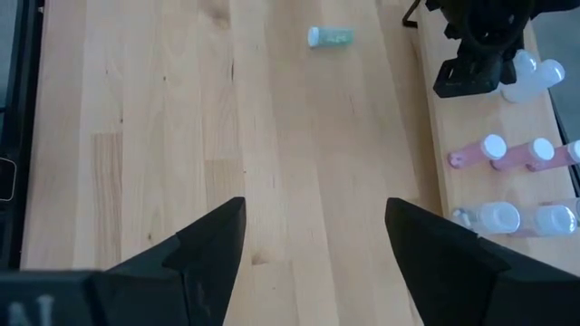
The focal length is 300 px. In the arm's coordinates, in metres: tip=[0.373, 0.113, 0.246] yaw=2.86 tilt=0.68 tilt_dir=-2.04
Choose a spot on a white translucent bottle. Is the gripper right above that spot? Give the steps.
White translucent bottle: pixel (492, 217)
Going straight down, the gripper lands at: (269, 240)
Offset right in the picture ≈ 0.222 m
Offset up in the picture ≈ 0.020 m
Picture right, in the arm's axes = (cos(yaw), sin(yaw)) = (cos(2.86), sin(2.86)) = (-0.961, 0.278)
Picture up, in the arm's axes = (-sin(yaw), cos(yaw)) = (-0.278, -0.961)
Move = offset right × picture right + offset up × picture up = 0.222 × (-0.961, 0.278) + 0.020 × (-0.278, -0.961) = (-0.219, 0.042) m
Target = tip + move = (0.373, 0.113) + (-0.219, 0.042) = (0.154, 0.155) m
Distance to move = √((-0.219)² + 0.042²) = 0.223 m
Lined up (within 0.02 m)? 0.223 ≥ 0.02, so no
